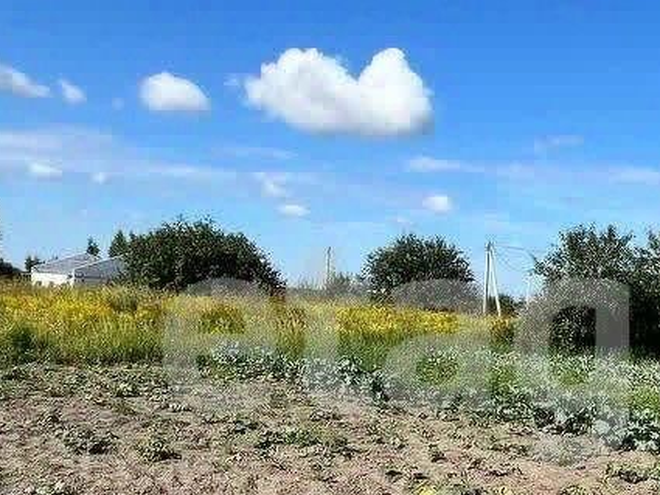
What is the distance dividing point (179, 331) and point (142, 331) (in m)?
0.66

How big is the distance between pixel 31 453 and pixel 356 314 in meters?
8.64

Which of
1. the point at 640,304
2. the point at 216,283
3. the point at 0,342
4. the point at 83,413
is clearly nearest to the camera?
the point at 83,413

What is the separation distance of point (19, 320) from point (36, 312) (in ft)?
1.54

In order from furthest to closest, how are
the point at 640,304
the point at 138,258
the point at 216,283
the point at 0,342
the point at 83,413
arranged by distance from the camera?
1. the point at 138,258
2. the point at 216,283
3. the point at 640,304
4. the point at 0,342
5. the point at 83,413

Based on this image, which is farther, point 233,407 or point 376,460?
point 233,407

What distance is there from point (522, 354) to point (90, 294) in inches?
266

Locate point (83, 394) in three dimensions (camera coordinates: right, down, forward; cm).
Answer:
(-224, 134, 864)

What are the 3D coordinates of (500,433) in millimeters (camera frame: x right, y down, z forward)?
(1463, 1541, 7306)

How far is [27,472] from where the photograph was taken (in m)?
5.58

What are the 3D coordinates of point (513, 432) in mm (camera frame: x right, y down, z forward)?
(1589, 1552, 7402)

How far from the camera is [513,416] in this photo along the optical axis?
797 cm

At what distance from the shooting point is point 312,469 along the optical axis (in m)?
5.78

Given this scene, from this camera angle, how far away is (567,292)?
1495 centimetres

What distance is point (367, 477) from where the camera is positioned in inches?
222

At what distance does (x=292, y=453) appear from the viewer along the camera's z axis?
623cm

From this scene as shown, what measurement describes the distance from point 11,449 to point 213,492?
1756mm

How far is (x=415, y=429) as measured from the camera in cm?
744

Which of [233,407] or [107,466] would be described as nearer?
[107,466]

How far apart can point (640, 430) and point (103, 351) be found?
283 inches

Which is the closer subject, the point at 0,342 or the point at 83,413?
the point at 83,413

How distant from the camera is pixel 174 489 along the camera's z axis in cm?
526

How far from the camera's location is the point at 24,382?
9363 millimetres
